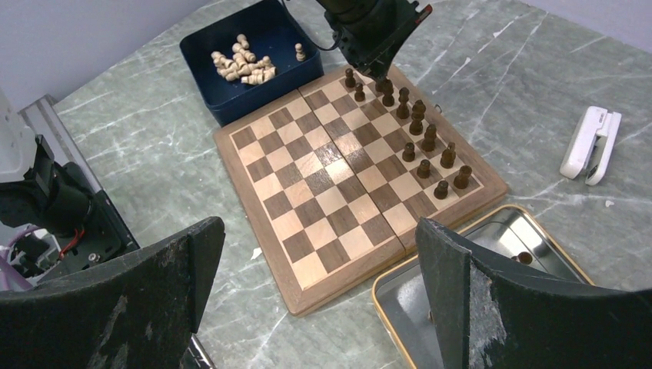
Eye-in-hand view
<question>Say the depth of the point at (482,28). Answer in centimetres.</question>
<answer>54.4 centimetres.</answer>
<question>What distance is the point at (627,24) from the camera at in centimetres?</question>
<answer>48.0 centimetres.</answer>
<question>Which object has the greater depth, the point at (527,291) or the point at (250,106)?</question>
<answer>The point at (250,106).</answer>
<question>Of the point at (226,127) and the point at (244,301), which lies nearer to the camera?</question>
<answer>The point at (244,301).</answer>
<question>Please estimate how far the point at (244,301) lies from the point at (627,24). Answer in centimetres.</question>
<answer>65.3 centimetres.</answer>
